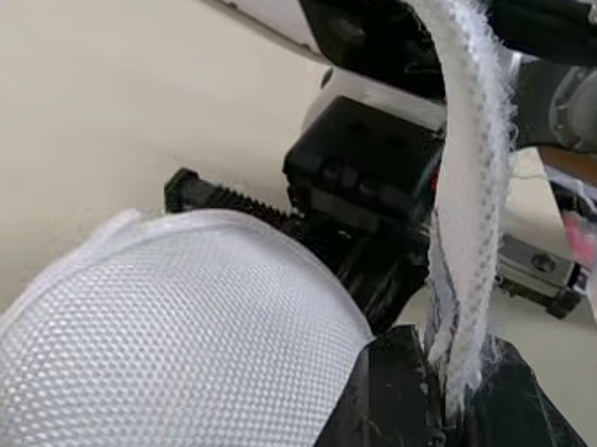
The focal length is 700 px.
How far does the surface at (425, 421) sit from the surface at (544, 32)? Round it.
10 cm.
How far does the surface at (567, 145) sit from the surface at (159, 405)? Round it.
21 cm.
How far does the surface at (458, 365) sit from the surface at (45, 412)? Round it.
6 cm.
Depth to the surface at (458, 365), please. Round it.
7 cm.
Distance from camera to the surface at (425, 421): does it exceed 3 cm? Yes or no?
Yes.
In this picture, how far from the camera is the surface at (330, 300)? Round it.
15 cm.
If I'm looking through this camera, how far away is the surface at (544, 32)? Round it.
14 cm.
Estimate how far from the lens the surface at (159, 405) is. Round it.
11 cm.
